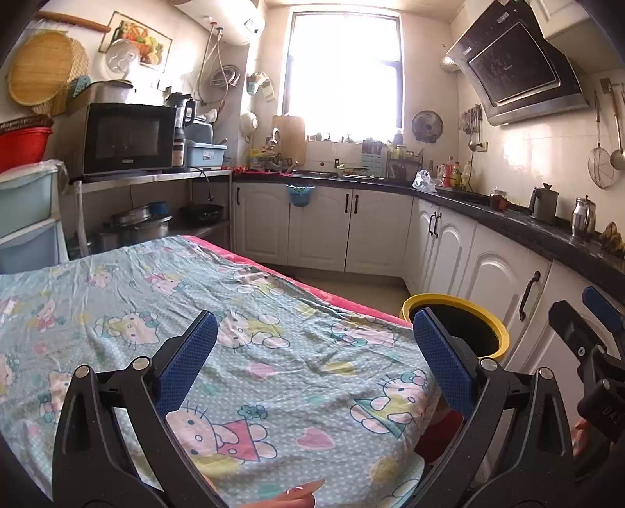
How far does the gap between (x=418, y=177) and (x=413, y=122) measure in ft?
2.234

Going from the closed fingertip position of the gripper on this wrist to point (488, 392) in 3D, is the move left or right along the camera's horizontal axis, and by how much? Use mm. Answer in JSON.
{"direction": "right", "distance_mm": 54}

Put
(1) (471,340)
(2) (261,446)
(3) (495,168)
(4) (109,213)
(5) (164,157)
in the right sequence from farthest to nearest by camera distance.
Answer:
(3) (495,168) > (4) (109,213) > (5) (164,157) > (1) (471,340) > (2) (261,446)

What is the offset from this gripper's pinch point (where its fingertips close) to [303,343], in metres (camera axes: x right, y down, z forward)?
(-0.011, 0.097, 0.189)

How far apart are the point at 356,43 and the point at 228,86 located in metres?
1.346

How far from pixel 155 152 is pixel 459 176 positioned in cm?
192.1

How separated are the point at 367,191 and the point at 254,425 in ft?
4.951

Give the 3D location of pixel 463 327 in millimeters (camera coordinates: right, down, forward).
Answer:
(398, 207, 517)

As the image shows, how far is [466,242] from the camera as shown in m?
0.773

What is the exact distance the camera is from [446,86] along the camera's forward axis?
5.345 feet

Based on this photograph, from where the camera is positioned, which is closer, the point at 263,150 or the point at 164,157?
the point at 164,157

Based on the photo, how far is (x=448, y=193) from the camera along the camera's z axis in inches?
42.42

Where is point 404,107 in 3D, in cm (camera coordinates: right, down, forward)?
(83.2, -127.5, 178.4)

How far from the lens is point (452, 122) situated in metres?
1.718

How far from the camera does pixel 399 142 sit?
1893 millimetres

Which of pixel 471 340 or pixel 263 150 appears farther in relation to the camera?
pixel 263 150

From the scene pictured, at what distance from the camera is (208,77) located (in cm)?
147.4

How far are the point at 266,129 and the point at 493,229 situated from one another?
78.19 inches

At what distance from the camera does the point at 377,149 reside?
75.96 inches

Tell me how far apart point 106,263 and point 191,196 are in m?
1.357

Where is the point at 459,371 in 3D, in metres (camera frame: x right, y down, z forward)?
(0.051, 0.043, 0.065)

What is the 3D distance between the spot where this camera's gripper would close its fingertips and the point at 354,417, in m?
0.163

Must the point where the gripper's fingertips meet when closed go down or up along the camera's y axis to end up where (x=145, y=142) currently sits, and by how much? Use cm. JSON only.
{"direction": "up", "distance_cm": 44.0}

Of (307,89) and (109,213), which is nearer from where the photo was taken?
(109,213)

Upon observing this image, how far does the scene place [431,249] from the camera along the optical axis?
1.144 m

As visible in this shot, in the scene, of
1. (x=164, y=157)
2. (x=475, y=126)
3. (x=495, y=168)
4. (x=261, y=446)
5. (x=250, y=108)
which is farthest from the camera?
(x=250, y=108)

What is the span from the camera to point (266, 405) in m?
0.211
